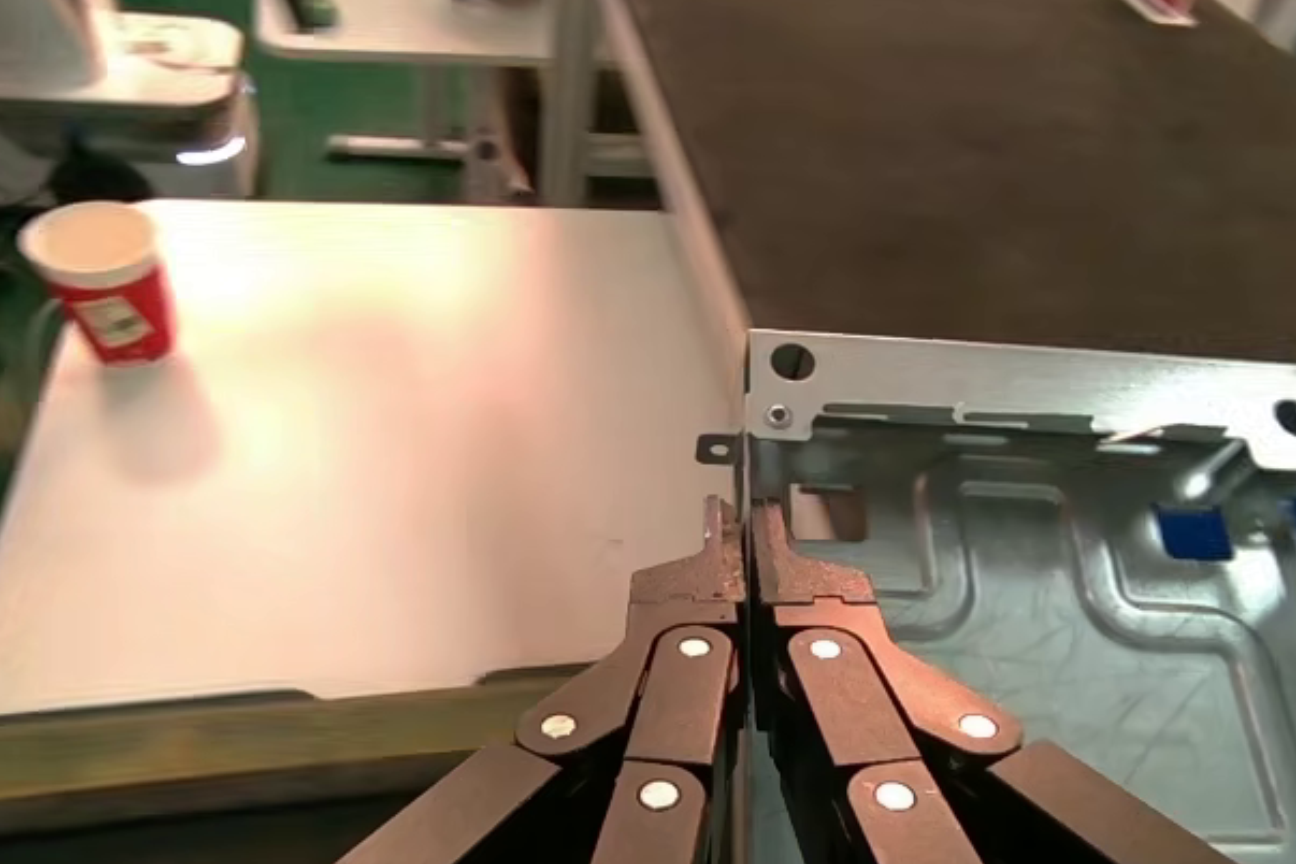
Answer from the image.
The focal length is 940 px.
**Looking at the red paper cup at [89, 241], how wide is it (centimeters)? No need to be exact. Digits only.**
8

